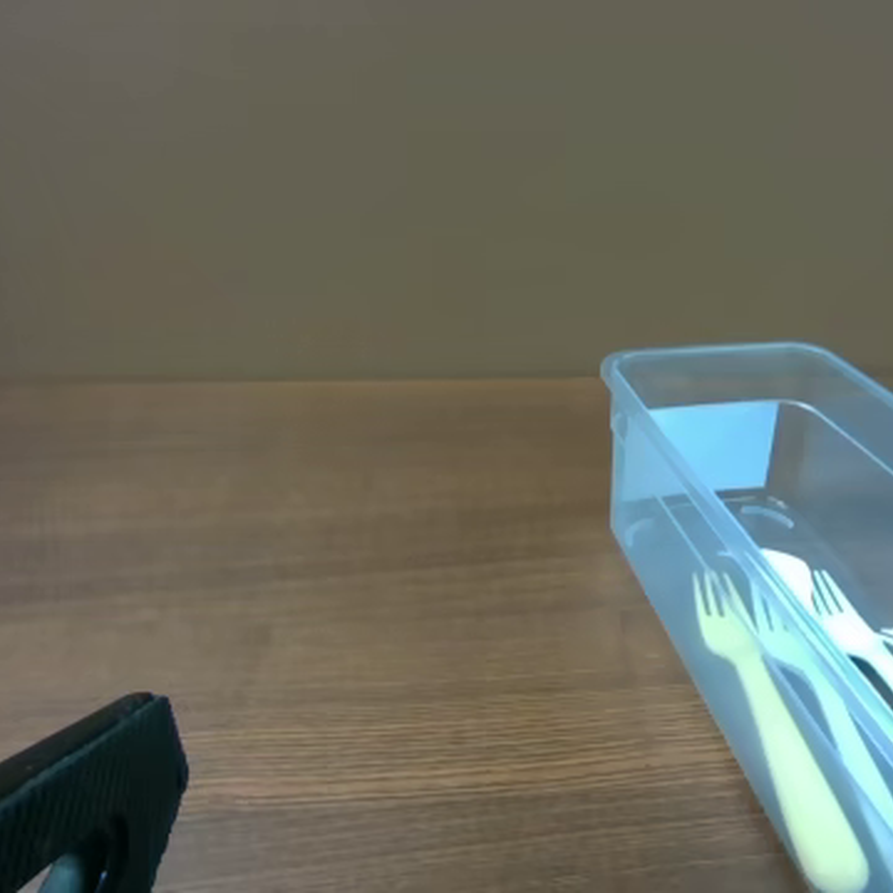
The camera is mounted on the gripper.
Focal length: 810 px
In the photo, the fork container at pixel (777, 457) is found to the right of the gripper.
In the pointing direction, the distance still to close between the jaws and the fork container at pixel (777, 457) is 13.9 inches.
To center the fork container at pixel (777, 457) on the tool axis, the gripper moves 4.9 inches to the right and 5.5 inches down.
